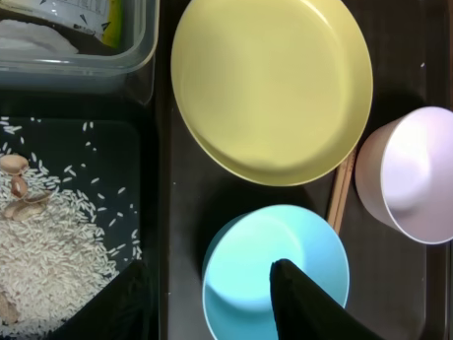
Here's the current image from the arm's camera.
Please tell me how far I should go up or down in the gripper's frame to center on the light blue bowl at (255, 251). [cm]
11.9 centimetres down
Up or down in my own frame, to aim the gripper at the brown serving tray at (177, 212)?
down
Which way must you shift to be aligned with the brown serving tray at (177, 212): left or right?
left
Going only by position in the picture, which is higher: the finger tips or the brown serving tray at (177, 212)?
the brown serving tray at (177, 212)
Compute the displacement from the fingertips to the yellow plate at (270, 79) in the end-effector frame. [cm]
5.5 centimetres right / 1.4 centimetres up / 21.7 centimetres forward
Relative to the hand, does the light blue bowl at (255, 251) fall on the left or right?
right
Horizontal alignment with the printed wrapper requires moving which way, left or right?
left
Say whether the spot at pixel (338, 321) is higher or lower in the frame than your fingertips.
lower
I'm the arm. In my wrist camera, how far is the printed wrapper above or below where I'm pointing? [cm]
7.7 centimetres up
